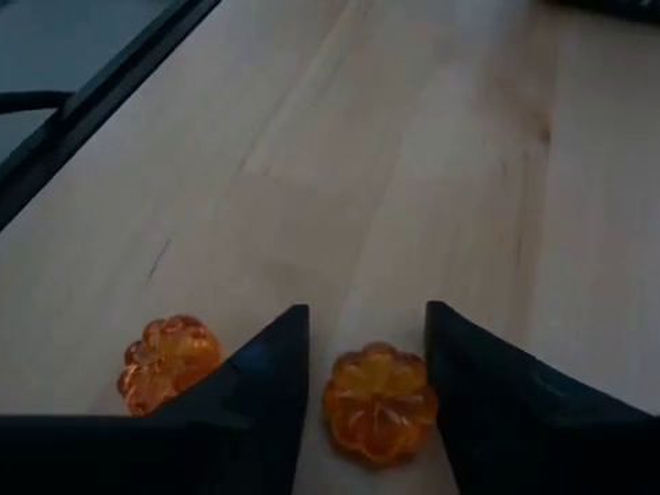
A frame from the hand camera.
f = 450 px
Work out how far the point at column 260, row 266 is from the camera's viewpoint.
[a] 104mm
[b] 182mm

[a] 104mm

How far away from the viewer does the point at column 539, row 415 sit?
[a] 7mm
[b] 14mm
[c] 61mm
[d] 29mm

[c] 61mm

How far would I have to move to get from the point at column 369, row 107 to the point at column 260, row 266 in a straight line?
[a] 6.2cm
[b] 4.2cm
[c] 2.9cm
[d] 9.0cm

[a] 6.2cm

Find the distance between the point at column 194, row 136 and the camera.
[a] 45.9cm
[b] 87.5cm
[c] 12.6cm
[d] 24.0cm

[c] 12.6cm

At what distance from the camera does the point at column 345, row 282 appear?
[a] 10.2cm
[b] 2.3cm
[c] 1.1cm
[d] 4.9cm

[a] 10.2cm

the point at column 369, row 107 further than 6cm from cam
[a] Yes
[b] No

[a] Yes

